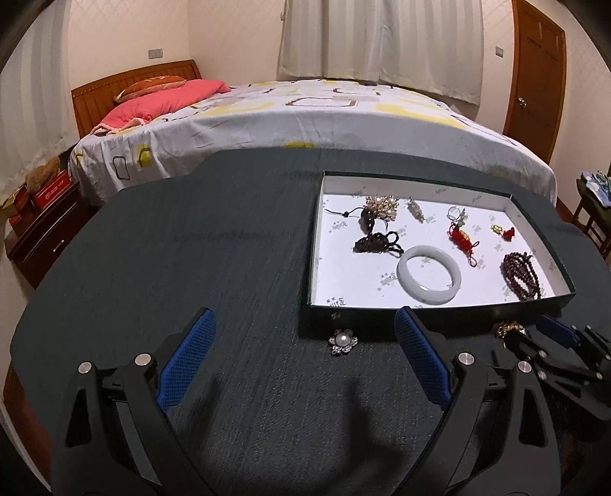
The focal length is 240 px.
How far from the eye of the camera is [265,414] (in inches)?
5.13

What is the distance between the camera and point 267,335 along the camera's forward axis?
177 mm

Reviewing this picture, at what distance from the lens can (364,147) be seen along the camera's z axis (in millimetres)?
524

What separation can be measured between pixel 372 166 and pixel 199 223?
1.115ft

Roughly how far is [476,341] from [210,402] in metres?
0.224

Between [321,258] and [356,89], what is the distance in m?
1.179

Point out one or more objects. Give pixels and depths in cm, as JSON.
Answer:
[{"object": "pearl flower brooch", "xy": [342, 341], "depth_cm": 16.6}]

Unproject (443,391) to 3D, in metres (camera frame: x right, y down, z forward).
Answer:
(0.045, 0.048, 0.057)

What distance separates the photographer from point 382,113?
0.490 meters

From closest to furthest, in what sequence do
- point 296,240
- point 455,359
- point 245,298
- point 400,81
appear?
point 455,359 → point 245,298 → point 296,240 → point 400,81

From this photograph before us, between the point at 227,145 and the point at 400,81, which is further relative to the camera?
the point at 400,81

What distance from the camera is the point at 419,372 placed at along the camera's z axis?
7.8 cm

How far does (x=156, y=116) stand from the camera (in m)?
0.813

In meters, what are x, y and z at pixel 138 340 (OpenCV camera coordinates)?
(-0.155, 0.087, 0.165)

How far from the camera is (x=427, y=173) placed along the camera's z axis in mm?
425

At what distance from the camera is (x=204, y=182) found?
37.3 centimetres

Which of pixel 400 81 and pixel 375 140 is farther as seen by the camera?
pixel 400 81

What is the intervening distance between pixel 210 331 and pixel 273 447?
94 millimetres
